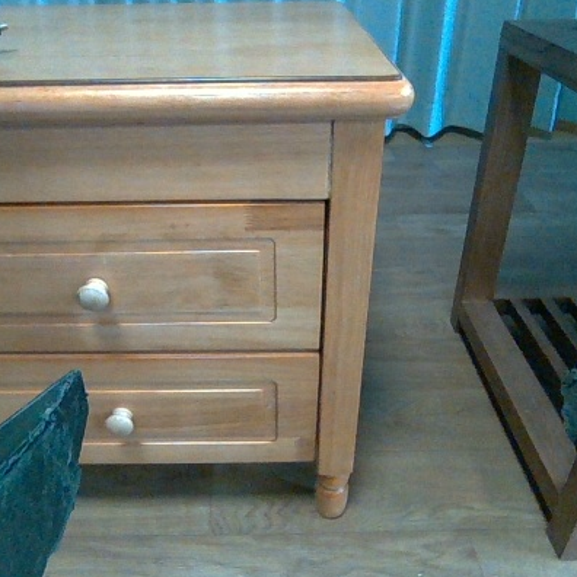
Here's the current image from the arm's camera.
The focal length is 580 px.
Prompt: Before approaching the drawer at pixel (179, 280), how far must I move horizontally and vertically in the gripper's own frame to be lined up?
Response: Shift 8 cm to the left and 19 cm down.

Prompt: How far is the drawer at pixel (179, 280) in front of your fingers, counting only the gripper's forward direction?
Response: Roughly 32 cm.

